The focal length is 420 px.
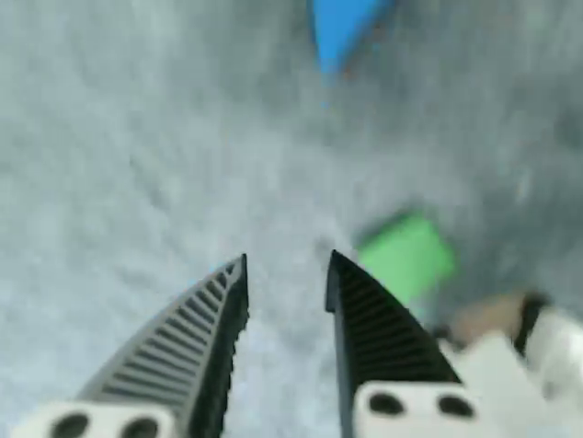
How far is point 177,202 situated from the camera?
0.175 metres

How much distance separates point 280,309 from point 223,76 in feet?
0.352

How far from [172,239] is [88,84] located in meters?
0.069

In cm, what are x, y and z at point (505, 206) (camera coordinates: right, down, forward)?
(8.8, -0.5, 17.4)

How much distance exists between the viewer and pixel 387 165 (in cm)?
16.6

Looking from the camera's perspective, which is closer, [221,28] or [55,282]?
[221,28]

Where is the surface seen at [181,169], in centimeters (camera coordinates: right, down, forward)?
(-4.4, -2.0, 16.8)

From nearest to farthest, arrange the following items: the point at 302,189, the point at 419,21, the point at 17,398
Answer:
the point at 419,21, the point at 302,189, the point at 17,398

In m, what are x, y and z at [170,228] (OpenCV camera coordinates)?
(-0.052, 0.004, 0.180)

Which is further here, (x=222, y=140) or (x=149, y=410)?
(x=222, y=140)

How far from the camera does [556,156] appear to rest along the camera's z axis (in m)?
0.165

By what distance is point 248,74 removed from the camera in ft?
0.497

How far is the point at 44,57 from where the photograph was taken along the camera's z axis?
0.150 meters

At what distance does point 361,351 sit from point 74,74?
140 mm

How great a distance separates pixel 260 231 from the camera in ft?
0.590

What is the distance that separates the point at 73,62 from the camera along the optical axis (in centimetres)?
15.1

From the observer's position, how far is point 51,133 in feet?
0.534

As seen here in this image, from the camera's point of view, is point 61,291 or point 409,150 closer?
point 409,150

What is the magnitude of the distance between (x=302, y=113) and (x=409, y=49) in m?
0.043

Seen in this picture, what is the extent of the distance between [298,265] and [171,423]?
12.1 centimetres

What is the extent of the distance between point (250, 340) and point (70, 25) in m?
0.154

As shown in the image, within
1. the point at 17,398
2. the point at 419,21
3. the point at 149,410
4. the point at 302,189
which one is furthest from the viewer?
the point at 17,398

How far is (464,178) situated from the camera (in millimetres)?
169
